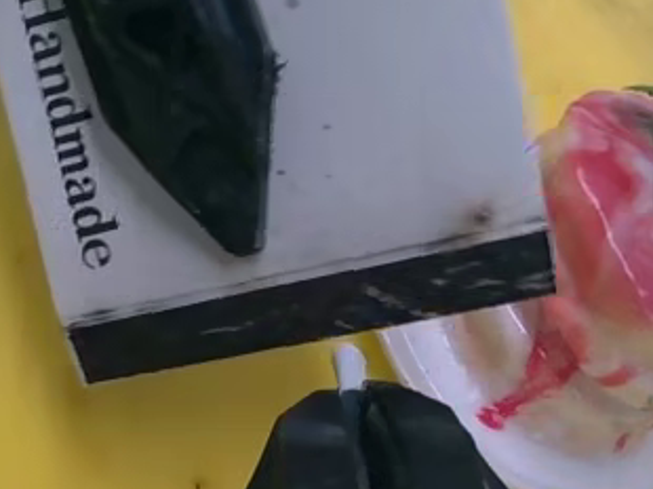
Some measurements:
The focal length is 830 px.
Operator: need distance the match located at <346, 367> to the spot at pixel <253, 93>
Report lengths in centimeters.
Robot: about 4.4 cm
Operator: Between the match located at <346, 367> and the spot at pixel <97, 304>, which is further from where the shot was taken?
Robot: the spot at pixel <97, 304>
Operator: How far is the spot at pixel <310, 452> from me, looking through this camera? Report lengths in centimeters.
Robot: about 7.8 cm
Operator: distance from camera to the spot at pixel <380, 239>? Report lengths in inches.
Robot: about 5.2 in
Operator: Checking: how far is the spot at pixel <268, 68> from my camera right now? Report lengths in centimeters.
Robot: about 12.9 cm
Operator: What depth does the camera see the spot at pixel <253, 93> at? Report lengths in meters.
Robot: about 0.127 m
